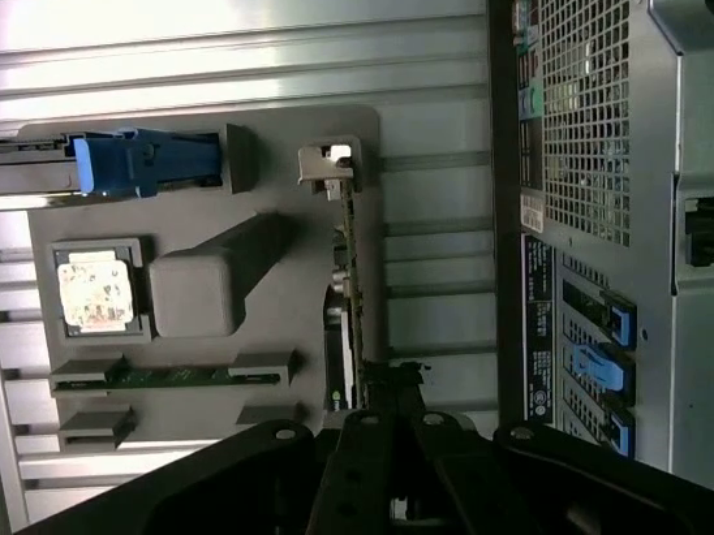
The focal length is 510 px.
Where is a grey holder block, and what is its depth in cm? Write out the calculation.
Pixel: (89, 431)
Edges: (94, 411), (99, 451)
Size in pixels = sqrt((99 - 94)**2 + (451 - 411)**2) = 40 px
Real size ~ 2.6 cm
Depth = focal length * real size / size in pixels = 510 * 2.6 / 40 = 33.1 cm
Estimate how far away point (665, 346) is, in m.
0.153
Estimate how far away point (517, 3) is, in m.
0.268
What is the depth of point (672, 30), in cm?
14.3
